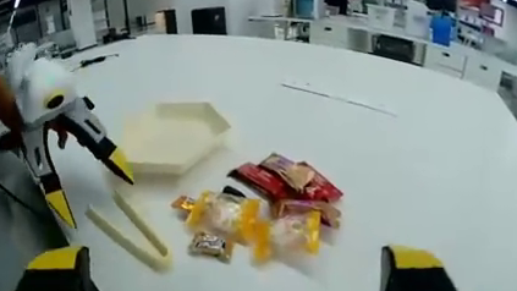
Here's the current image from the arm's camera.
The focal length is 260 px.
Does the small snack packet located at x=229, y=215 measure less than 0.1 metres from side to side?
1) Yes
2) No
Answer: 1) Yes
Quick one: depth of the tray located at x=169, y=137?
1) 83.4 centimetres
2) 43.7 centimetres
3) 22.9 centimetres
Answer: 2) 43.7 centimetres
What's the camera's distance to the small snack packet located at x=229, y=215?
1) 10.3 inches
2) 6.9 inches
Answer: 1) 10.3 inches
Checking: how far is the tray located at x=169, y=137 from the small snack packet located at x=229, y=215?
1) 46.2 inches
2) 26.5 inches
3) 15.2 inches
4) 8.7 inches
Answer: 4) 8.7 inches
